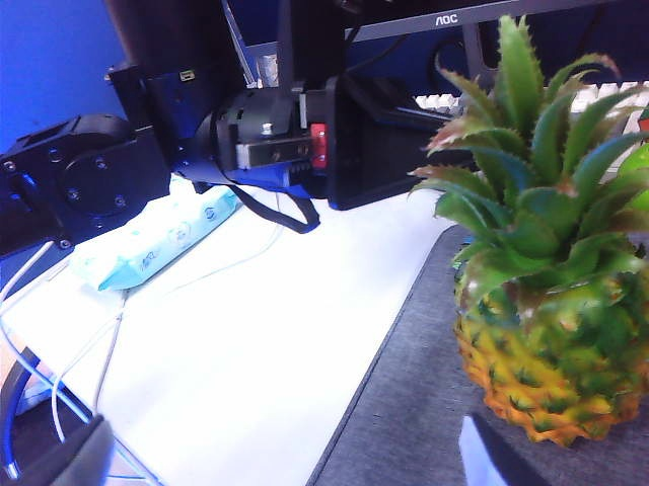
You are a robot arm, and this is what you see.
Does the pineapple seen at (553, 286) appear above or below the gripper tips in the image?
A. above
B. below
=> A.
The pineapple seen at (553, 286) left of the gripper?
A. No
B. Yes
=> A.
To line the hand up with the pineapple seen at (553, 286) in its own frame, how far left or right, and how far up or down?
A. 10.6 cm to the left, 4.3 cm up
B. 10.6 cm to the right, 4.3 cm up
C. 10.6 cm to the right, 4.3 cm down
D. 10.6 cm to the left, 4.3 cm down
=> C.
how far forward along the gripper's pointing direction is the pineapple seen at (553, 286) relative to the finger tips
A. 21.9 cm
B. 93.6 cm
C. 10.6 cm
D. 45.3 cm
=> C.
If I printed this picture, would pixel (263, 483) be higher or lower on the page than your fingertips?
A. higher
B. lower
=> B.
